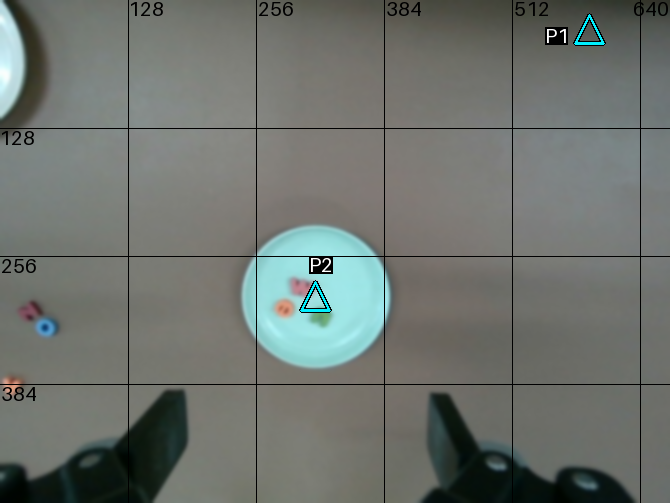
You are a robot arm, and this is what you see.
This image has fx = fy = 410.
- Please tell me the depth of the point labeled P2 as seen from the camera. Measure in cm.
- 57.7cm
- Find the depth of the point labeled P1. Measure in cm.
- 52.4cm
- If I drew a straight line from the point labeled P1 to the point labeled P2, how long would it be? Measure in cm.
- 50.1cm
